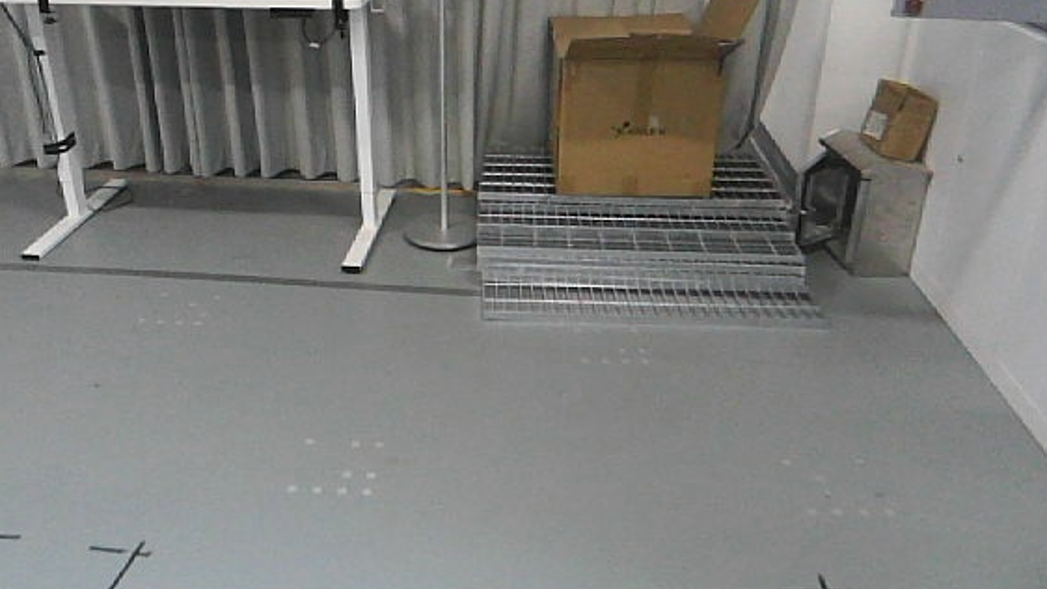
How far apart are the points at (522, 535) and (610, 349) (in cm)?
71.7
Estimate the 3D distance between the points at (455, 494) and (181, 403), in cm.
77.7
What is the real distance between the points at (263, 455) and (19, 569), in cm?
55.4
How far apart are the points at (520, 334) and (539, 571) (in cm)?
90.0
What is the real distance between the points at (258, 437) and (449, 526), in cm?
54.4
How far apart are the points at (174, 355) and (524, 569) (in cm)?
117.9
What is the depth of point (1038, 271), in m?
2.12
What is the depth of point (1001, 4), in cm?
194.5
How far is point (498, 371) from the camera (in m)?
2.40
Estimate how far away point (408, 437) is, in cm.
214.0
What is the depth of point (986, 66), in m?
2.34
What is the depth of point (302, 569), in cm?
179.6
